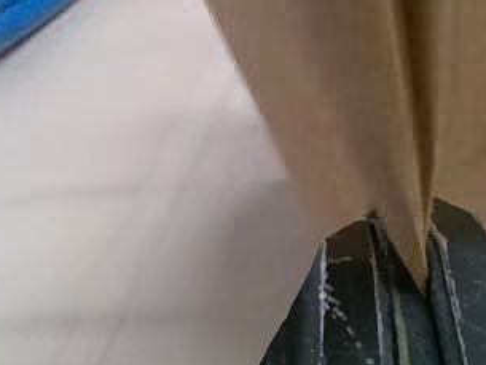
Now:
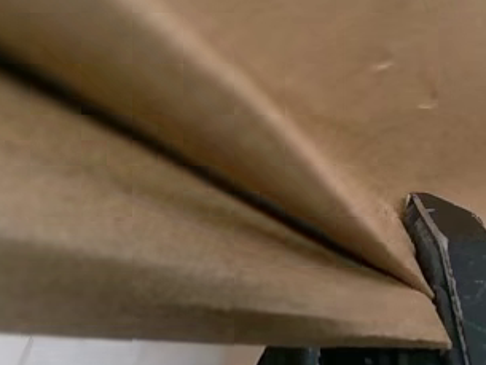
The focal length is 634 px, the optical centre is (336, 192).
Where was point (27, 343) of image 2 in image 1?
out of view
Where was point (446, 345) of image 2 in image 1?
on the gripper
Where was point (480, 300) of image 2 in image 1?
on the gripper
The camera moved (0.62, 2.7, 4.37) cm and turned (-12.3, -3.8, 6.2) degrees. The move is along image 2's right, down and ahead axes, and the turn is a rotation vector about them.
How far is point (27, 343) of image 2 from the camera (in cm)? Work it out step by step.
In image 1: out of view, so can't triangulate
Estimated depth ≈ 17.3 cm
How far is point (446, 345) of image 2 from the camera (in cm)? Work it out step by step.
In image 1: it moves with the camera, so can't triangulate
Estimated depth ≈ 6.4 cm
